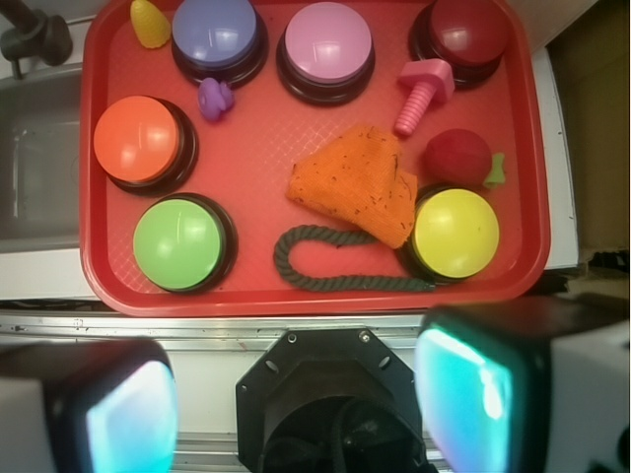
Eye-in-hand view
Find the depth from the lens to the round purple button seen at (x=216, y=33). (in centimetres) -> 25.8 centimetres
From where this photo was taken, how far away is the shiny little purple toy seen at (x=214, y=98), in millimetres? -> 273 millimetres
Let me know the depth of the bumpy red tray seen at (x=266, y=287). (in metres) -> 0.289 metres
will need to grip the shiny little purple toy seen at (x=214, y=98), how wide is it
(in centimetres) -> 2.9 centimetres
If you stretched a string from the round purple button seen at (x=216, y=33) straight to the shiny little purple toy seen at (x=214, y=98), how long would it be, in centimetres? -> 5.1 centimetres
